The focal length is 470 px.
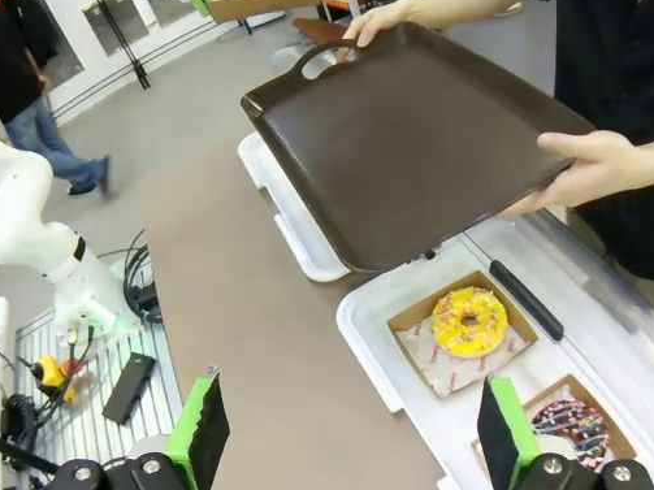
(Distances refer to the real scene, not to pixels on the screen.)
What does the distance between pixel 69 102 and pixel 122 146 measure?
3.957 ft

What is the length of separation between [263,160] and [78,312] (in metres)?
0.510

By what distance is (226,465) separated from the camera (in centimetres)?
55.3

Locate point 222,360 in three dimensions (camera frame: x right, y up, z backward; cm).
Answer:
(-15.1, -16.8, -66.1)

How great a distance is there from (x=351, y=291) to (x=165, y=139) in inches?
104.82

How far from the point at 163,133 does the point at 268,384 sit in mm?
2768

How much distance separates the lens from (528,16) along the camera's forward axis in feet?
9.289

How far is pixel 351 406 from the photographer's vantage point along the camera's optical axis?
1.850ft

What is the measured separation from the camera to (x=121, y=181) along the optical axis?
2.770 metres

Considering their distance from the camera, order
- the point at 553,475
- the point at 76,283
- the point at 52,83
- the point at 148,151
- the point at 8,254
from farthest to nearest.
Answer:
1. the point at 52,83
2. the point at 148,151
3. the point at 76,283
4. the point at 8,254
5. the point at 553,475

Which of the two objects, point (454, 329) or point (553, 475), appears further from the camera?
point (454, 329)

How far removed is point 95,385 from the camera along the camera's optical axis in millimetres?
879

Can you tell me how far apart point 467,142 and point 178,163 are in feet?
2.447

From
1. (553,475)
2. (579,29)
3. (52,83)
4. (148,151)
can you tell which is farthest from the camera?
(52,83)

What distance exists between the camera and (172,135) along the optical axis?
9.699ft

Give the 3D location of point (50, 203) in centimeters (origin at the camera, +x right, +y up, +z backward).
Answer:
(-194.5, 29.9, -292.3)

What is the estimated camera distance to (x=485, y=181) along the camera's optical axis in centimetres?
45.3

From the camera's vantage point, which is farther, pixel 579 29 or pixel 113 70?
pixel 113 70

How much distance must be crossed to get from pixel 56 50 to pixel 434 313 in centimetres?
409.6

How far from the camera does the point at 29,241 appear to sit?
2.438 feet

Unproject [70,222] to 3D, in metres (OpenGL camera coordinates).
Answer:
(-1.599, 0.143, -2.654)

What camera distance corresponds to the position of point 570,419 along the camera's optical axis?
0.431m

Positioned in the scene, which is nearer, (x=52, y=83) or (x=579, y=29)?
(x=579, y=29)
